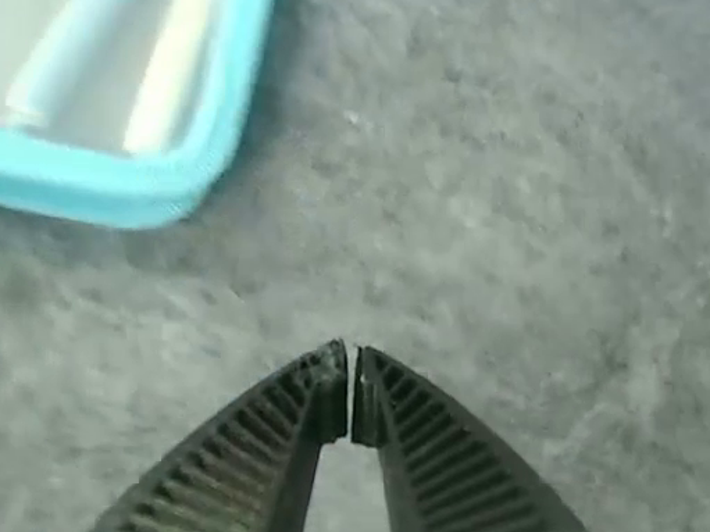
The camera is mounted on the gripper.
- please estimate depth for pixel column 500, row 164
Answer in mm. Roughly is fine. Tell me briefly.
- Depth: 195 millimeters.
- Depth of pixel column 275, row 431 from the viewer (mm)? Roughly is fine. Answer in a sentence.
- Its depth is about 105 millimeters.
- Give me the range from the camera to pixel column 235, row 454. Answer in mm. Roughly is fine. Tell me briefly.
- Maybe 96 millimeters.
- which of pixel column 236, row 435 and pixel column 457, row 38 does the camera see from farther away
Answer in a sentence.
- Pixel column 457, row 38 sits farther back.
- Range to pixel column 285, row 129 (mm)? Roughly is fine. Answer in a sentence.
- I'd say 192 millimeters.
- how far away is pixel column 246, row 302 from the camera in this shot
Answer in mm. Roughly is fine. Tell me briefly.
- Roughly 182 millimeters.
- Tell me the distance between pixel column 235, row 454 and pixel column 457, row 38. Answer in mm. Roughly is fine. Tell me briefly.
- 155 millimeters or so.
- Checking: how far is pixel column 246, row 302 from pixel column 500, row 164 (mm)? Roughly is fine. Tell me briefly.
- About 89 millimeters.
